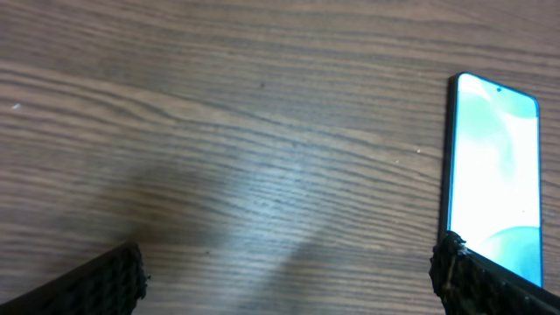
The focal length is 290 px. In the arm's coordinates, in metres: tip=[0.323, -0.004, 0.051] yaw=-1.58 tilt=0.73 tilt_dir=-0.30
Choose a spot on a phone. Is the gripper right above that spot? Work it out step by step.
Phone: at (491, 187)
Spot straight below the gripper: (250, 246)
Error right in the image ≈ 0.164 m
Error up in the image ≈ 0.038 m
Image right, in the arm's axes = (cos(yaw), sin(yaw)) = (cos(-1.58), sin(-1.58)) = (-0.009, -1.000)
Image up, in the arm's axes = (-sin(yaw), cos(yaw)) = (1.000, -0.009)
Move = error right × image right + error up × image up = 0.164 × (-0.009, -1.000) + 0.038 × (1.000, -0.009) = (0.037, -0.164) m
New position = tip + move = (0.323, -0.004) + (0.037, -0.164) = (0.360, -0.168) m
Length of the move = √(0.037² + (-0.164)²) = 0.168 m
Lined up (within 0.02 m)? 0.168 ≥ 0.02, so no
